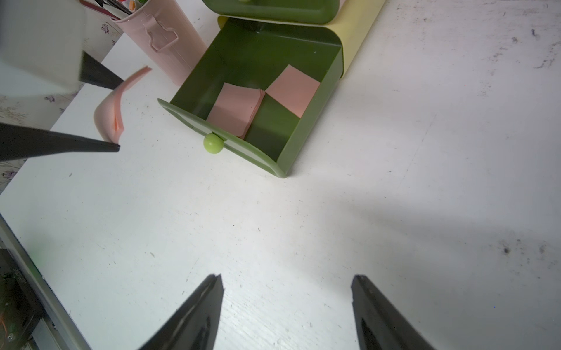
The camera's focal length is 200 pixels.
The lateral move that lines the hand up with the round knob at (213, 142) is 8.3 cm left.
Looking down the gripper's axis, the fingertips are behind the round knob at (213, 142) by 15.9 cm.
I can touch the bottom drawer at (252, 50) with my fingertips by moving 5.3 cm left, 11.3 cm up and 31.6 cm forward.
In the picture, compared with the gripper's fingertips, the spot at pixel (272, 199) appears higher.
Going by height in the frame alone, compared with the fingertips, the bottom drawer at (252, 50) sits higher.
